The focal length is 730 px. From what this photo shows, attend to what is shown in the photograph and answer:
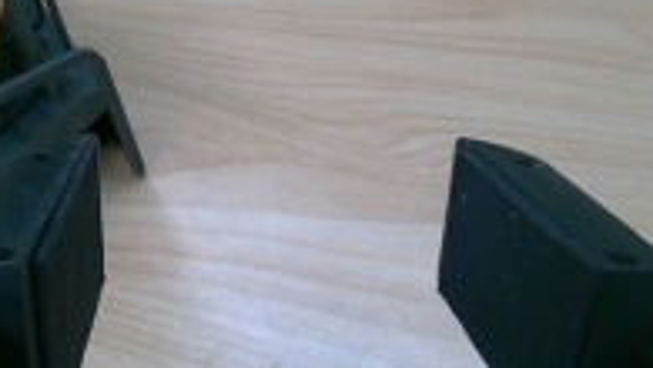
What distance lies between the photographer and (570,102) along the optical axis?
0.861 ft

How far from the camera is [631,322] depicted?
0.077 meters

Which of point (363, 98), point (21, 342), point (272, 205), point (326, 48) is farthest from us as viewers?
point (326, 48)

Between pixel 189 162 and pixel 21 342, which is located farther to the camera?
pixel 189 162

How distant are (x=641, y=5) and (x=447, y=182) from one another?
114mm

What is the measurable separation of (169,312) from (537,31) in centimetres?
17.3

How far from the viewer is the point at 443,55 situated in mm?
283

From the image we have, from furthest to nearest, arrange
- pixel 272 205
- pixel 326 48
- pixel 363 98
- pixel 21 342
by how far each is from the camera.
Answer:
pixel 326 48 > pixel 363 98 > pixel 272 205 > pixel 21 342

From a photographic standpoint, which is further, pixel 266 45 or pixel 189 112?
pixel 266 45

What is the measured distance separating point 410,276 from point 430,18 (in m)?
0.121

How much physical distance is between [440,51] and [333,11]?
50mm

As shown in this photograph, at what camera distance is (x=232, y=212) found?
0.794 ft

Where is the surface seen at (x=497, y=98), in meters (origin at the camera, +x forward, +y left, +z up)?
(0.266, -0.058, 0.030)

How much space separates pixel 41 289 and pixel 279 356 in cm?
14.4

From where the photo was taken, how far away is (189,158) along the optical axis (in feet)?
0.850

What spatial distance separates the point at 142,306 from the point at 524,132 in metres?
0.138

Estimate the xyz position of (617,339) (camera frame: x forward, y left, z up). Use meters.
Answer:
(0.077, -0.028, -0.015)

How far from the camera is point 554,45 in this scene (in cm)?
28.1

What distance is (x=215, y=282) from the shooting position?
224mm

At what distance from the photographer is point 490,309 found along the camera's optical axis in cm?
9.4

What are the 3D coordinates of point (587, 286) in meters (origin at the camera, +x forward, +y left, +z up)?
(0.076, -0.025, -0.010)

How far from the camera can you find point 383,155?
253 mm
